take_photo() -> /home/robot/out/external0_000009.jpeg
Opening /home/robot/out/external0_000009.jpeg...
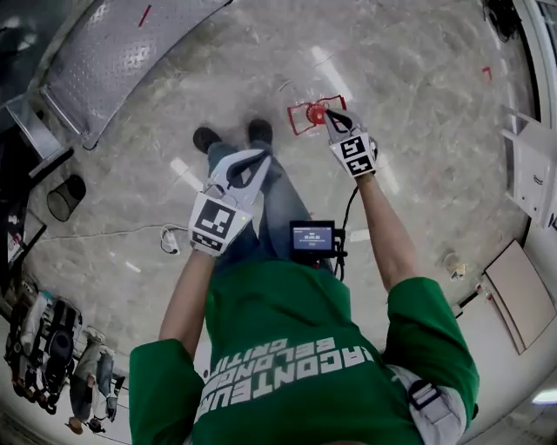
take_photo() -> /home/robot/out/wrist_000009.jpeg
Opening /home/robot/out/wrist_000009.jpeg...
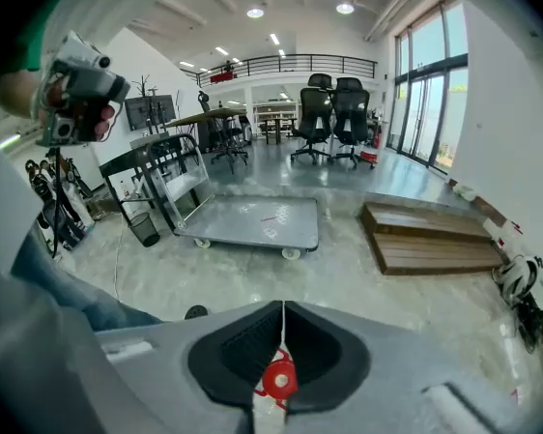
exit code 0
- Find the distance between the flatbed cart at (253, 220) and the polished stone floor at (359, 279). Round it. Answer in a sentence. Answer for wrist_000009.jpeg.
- My estimate is 83 cm.
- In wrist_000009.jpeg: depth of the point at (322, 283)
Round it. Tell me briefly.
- Close to 79 cm.
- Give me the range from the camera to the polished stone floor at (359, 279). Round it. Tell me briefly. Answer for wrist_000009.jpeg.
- Close to 76 cm.
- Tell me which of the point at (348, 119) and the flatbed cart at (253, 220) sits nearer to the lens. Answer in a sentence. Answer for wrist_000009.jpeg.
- The flatbed cart at (253, 220) is closer to the camera.
